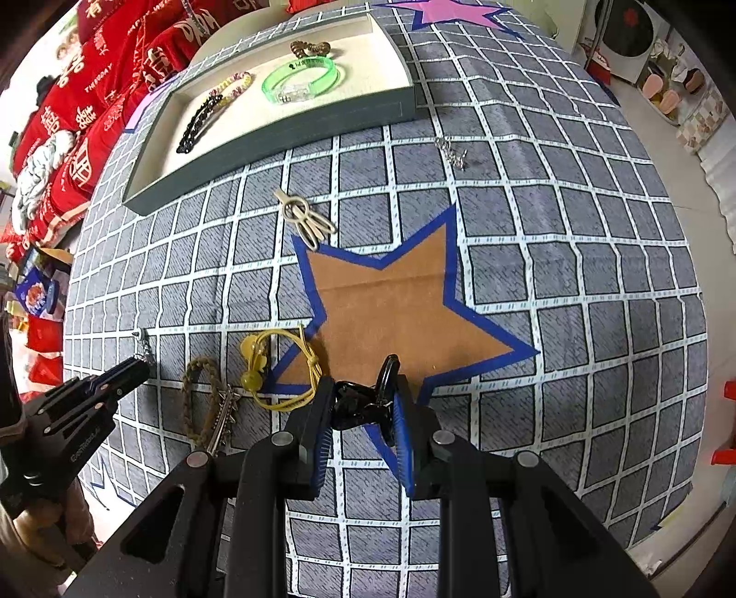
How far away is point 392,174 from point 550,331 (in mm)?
142

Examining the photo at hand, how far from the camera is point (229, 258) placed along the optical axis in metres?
0.188

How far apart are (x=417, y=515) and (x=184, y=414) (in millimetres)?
178

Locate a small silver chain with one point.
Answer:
(451, 152)

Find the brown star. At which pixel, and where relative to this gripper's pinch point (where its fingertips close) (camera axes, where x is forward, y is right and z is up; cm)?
(391,304), offset (3.0, 1.6, 4.2)

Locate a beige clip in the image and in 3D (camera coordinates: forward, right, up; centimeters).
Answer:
(304, 219), at (17.7, -3.7, 6.3)

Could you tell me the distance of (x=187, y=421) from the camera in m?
0.172

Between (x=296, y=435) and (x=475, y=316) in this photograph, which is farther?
(x=475, y=316)

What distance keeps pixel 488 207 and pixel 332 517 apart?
219mm

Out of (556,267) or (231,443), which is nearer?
(556,267)

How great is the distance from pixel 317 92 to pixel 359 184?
0.123 metres

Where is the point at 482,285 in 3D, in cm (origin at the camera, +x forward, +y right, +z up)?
(15.1, 6.9, 1.6)

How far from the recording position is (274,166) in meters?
0.195

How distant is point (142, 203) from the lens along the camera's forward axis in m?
0.204

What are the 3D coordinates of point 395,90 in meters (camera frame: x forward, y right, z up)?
(0.147, 0.024, 0.152)

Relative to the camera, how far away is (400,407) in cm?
9.0

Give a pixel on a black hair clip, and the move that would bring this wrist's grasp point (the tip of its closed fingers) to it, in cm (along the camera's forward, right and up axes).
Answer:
(364, 405), offset (-1.2, 0.0, -0.3)

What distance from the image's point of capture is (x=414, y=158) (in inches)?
6.82

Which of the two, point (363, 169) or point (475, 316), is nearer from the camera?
point (475, 316)

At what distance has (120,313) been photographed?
0.211m

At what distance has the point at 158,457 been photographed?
0.579 feet
